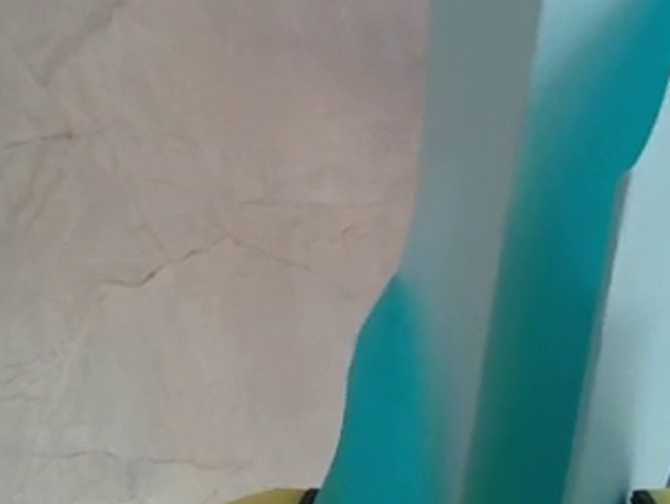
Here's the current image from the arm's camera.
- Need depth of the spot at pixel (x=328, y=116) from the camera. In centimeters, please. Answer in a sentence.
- The spot at pixel (x=328, y=116) appears at a camera distance of 41.1 centimeters.
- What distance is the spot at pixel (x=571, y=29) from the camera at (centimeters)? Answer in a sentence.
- The spot at pixel (x=571, y=29) appears at a camera distance of 6.8 centimeters.
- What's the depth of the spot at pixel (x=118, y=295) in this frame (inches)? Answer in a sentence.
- The camera sees the spot at pixel (x=118, y=295) at a depth of 11.1 inches.
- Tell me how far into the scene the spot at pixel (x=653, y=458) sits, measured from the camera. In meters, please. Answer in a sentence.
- The camera is separated from the spot at pixel (x=653, y=458) by 0.094 meters.
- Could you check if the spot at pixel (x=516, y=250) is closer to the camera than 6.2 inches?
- Yep.
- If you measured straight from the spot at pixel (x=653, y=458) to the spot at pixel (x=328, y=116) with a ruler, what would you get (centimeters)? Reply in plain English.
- Straight-line distance, the spot at pixel (x=653, y=458) to the spot at pixel (x=328, y=116): 33.0 centimeters.
